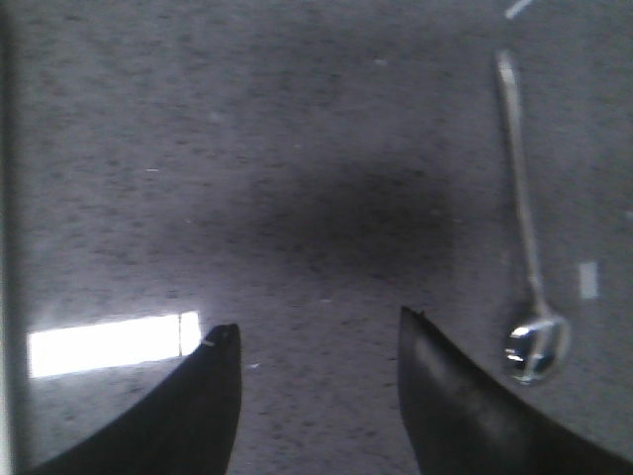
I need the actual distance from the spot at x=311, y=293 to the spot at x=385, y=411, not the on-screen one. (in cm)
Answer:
Around 7.4 cm
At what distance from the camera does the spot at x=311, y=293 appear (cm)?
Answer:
Around 24.7 cm
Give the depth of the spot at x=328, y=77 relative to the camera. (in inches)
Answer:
Around 9.7 in
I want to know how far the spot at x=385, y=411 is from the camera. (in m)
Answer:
Around 0.255 m
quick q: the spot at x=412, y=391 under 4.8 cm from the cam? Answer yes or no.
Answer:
No
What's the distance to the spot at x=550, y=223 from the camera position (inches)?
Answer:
Around 10.5 in
